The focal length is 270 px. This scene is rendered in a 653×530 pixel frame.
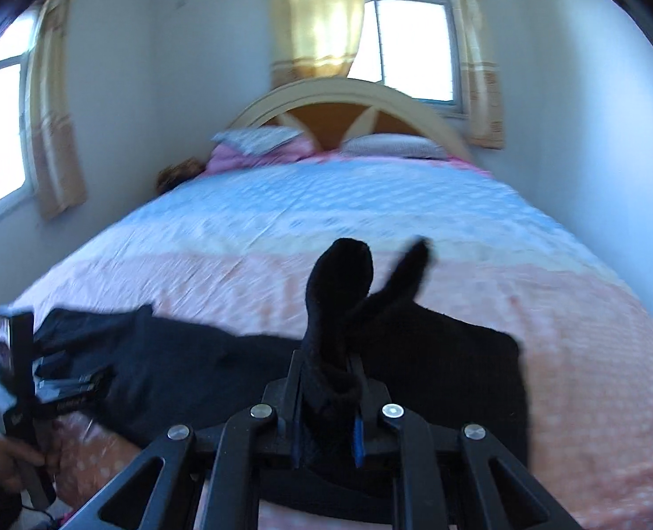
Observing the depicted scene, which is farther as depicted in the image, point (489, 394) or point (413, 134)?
point (413, 134)

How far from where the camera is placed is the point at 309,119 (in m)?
1.642

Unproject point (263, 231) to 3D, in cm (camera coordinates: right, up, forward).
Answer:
(-12.9, 7.1, 55.1)

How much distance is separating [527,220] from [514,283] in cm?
35.7

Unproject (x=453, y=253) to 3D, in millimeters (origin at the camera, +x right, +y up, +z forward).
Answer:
(210, 21, 418)

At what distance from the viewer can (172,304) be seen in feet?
1.146

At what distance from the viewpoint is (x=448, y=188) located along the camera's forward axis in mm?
803

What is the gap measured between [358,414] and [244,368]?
159 mm

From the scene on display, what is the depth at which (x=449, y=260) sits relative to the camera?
395 mm

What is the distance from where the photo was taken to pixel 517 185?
5.197ft

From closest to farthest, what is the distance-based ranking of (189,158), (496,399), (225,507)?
(225,507), (496,399), (189,158)

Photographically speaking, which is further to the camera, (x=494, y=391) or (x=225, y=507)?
(x=494, y=391)

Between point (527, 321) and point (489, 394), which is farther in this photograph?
point (527, 321)

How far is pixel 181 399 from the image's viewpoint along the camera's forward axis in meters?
0.191

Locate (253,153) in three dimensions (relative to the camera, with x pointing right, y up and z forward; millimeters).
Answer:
(-373, 583, 1293)

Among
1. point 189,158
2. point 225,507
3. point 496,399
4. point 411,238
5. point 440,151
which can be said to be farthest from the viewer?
point 189,158

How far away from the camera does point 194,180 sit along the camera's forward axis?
1315mm

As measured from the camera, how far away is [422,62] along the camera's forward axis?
4.728 ft

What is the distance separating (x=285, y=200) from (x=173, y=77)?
1921mm

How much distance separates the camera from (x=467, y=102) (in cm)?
142.9

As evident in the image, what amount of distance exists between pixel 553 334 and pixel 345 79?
5.903 ft

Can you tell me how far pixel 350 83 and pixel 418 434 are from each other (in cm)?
188.4
